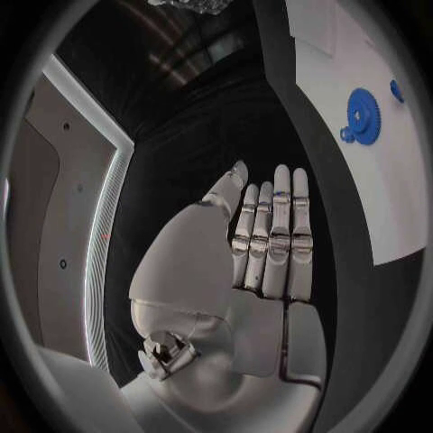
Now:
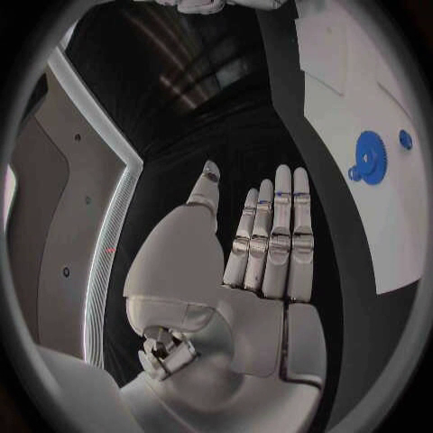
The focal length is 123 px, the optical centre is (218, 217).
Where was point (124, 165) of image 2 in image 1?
[115, 148]
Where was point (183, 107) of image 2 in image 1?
[173, 84]
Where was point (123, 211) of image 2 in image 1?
[116, 195]
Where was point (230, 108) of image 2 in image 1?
[222, 83]
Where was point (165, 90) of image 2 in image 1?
[154, 67]
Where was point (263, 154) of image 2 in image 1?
[256, 128]
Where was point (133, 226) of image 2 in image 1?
[127, 209]
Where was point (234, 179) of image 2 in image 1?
[226, 153]
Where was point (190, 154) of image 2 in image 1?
[182, 131]
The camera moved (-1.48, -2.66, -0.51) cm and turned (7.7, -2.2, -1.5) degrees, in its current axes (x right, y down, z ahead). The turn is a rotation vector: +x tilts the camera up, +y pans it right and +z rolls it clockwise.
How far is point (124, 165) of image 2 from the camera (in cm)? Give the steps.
Match in image 1: (115, 148)
Lens distortion: too large to triangulate
Estimated depth: about 156.6 cm
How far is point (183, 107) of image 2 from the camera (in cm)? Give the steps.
Match in image 1: (173, 84)
Lens distortion: too large to triangulate
Estimated depth: about 105.7 cm
